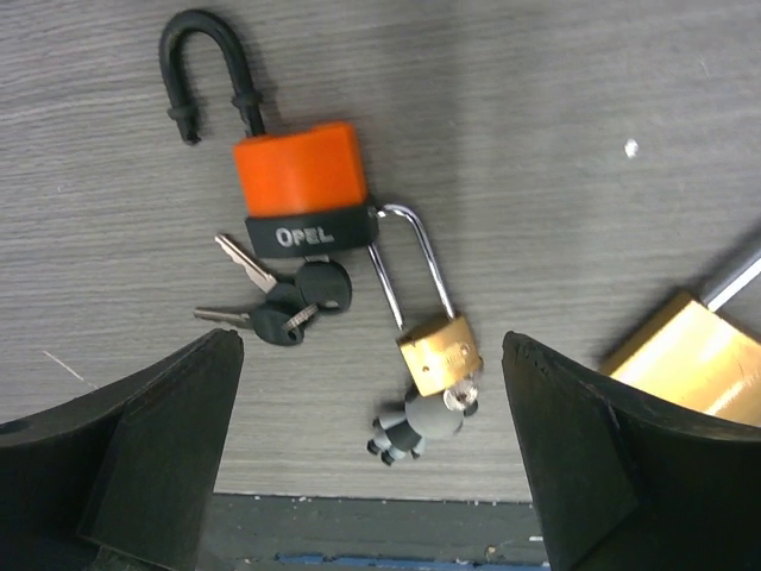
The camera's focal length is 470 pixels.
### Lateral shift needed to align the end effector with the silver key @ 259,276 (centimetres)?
Left 4.8 cm.

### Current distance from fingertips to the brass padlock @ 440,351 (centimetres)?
4.9 cm.

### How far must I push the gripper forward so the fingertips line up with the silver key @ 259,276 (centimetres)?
5.0 cm.

